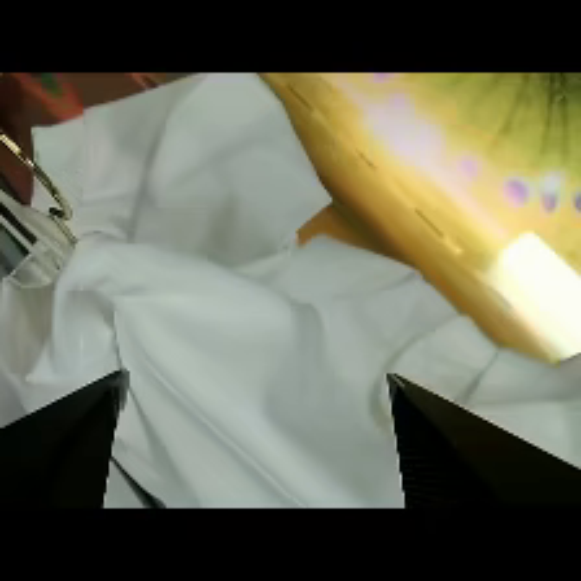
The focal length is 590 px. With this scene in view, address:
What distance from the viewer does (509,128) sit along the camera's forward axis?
20.29 inches

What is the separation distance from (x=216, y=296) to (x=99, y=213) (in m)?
0.220

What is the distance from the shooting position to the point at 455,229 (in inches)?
20.08

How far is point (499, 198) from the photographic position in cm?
50.6

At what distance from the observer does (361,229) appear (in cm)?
52.6

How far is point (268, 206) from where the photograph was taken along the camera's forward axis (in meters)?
0.512

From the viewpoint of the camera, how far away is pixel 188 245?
1.675 feet

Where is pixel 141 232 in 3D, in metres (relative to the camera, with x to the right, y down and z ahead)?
(-0.097, -0.079, 0.518)

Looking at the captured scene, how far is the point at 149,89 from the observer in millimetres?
587

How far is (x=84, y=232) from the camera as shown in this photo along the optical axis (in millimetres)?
539

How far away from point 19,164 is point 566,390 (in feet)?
1.751

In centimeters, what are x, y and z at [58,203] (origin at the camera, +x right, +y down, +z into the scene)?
(-18.2, -11.1, 55.7)

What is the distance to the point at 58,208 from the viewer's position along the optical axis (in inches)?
21.89

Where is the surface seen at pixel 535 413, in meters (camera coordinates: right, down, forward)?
(0.222, 0.072, 0.467)

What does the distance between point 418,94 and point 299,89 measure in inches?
4.33

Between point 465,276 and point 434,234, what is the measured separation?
0.045 metres

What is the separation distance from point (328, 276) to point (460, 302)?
4.49 inches

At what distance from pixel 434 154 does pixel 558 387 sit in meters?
0.223
